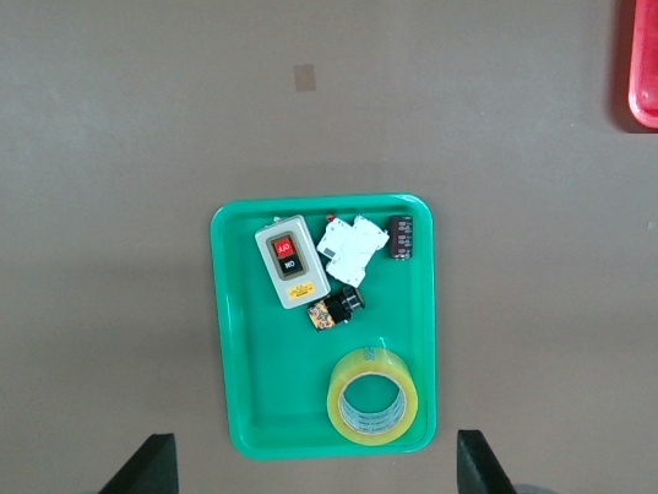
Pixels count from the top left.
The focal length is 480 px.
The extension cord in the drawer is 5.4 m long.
Input: what is distance of the surface at (x=34, y=250) to the camera
In centimeters, please. Digits only.
Output: 60.3
Input: does the camera sit more than 90 cm from the surface at (x=240, y=348)
Output: No
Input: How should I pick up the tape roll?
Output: Grip it across its outer sides, or pinch its wall with one finger inside the hole.
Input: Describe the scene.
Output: A green tray sits on a plain grey-brown surface, holding a roll of yellow tape, a grey switch box with red and black buttons, a white plastic part, a small dark cylinder and another small black component. Part of a red tray shows at the top right, and two dark gripper fingers reach in from the bottom edge.
Input: Under 90 cm from the camera, the surface at (x=30, y=185)?
Output: Yes
Input: Distance from camera to the green tray at (x=238, y=330): does it exceed 40 cm?
Output: Yes
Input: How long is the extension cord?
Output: 5.4 m
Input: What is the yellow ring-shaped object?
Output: A roll of tape
